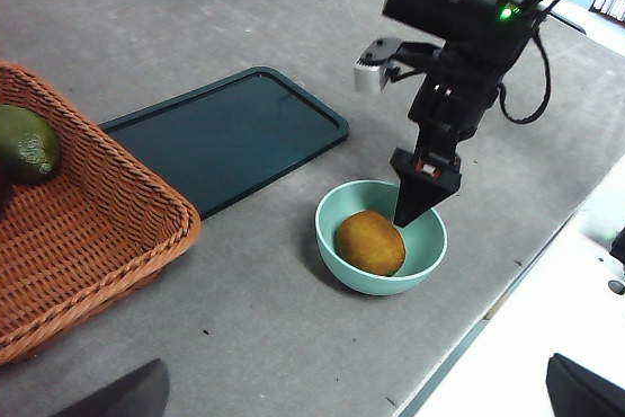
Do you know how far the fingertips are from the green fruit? about 429 millimetres
